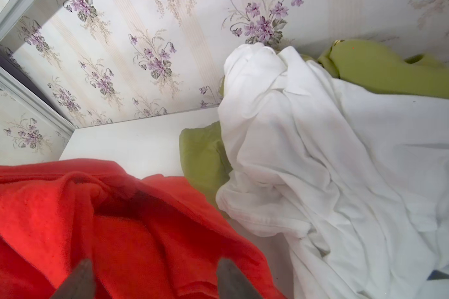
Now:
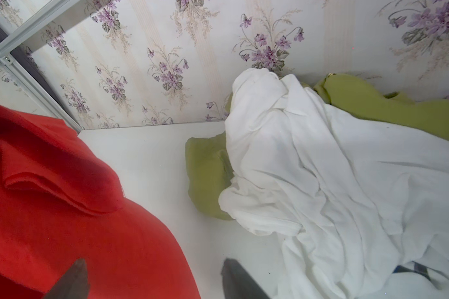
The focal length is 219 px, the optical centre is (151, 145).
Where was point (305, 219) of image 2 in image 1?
[316, 218]
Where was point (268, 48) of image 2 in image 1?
[262, 18]
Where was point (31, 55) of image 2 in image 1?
[13, 56]
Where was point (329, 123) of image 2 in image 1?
[339, 101]
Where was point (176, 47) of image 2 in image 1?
[160, 30]
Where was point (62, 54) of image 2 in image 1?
[42, 51]
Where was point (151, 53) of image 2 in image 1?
[134, 39]
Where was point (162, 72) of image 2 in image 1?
[148, 59]
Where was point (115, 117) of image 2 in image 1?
[106, 112]
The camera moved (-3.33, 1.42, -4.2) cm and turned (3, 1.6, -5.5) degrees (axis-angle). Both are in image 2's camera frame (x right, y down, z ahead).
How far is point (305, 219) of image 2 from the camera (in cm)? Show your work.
In image 1: (316, 218)
Lens distortion: small, but non-square pixels can throw off triangulation
Estimated depth ≈ 28.4 cm
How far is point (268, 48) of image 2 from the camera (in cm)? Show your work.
In image 1: (262, 18)
Lens distortion: small, but non-square pixels can throw off triangulation
Estimated depth ≈ 43.4 cm
